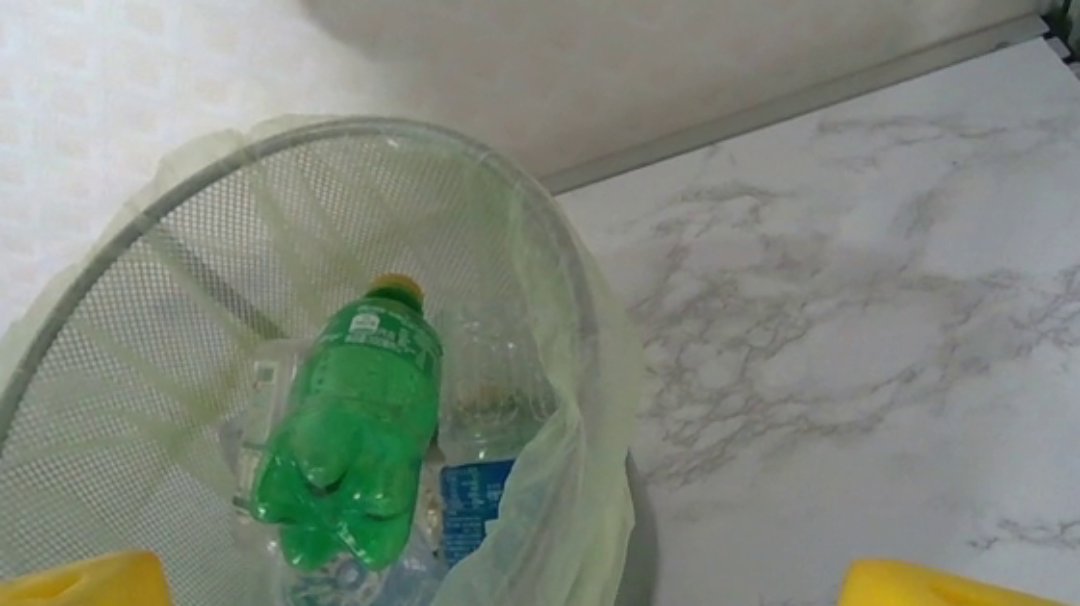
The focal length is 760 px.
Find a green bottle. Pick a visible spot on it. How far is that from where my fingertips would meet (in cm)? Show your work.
Where the fingertips would meet: pixel (503, 596), depth ≈ 9.3 cm
Green bottle: pixel (341, 456), depth ≈ 25.2 cm
Forward = object depth - fingertip depth = 25.2 - 9.3 = 15.9 cm
Right of the fingertips ≈ -5.3 cm
Down from the fingertips ≈ 1.5 cm
Total distance = sqrt(forward^2 + right^2 + down^2) = sqrt(15.9^2 + (-5.3)^2 + 1.5^2) = 16.8 cm
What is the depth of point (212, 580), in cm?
38.9
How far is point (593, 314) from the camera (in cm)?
25.0
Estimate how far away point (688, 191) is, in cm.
60.5
